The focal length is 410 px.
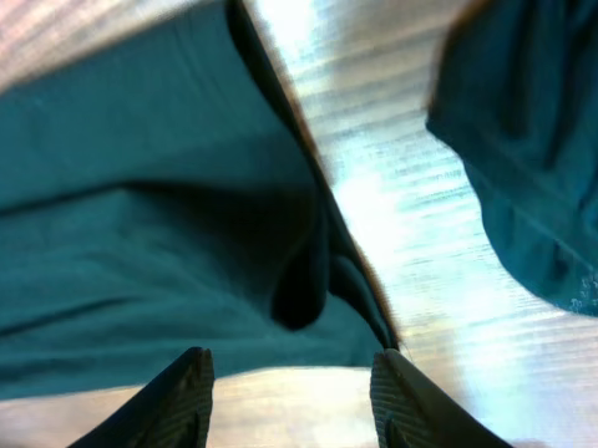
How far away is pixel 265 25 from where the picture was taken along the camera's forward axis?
145 mm

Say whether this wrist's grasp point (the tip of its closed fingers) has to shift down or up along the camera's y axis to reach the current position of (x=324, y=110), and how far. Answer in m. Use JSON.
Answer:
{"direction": "up", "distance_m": 0.080}

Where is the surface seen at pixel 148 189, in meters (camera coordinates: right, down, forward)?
(-0.075, -0.017, 0.199)

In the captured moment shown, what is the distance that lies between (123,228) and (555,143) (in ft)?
0.628

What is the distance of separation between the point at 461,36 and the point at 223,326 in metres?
0.202

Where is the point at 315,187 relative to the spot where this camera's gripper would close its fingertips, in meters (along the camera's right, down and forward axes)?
(0.010, -0.051, 0.089)

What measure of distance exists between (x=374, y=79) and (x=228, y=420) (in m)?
0.327

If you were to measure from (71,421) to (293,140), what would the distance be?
430mm

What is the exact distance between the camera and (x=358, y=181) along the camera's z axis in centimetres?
18.2

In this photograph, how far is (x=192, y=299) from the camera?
0.240 m

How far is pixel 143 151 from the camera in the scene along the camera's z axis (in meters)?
0.184

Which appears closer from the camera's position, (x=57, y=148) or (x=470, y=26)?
(x=470, y=26)

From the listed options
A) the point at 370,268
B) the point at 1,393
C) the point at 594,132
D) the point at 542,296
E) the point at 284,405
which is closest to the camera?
the point at 594,132

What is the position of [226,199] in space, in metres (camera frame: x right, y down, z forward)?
(-0.035, -0.012, 0.196)

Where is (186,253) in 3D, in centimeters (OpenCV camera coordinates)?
(-5.7, 1.5, 20.3)

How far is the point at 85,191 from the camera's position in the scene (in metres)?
0.206

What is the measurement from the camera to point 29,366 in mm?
336

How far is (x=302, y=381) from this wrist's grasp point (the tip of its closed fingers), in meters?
0.222

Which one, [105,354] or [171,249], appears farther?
[105,354]

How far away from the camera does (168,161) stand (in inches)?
7.36

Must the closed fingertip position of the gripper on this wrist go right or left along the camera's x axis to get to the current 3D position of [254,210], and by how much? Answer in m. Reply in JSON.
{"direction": "left", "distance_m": 0.019}

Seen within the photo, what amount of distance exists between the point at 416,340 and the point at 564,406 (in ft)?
0.393

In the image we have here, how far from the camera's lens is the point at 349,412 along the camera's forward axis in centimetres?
32.2

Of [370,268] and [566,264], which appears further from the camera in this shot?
[370,268]

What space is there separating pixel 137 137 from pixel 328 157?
0.282 feet

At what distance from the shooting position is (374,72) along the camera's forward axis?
0.150 meters

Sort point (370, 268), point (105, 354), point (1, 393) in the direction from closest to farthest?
point (370, 268)
point (105, 354)
point (1, 393)
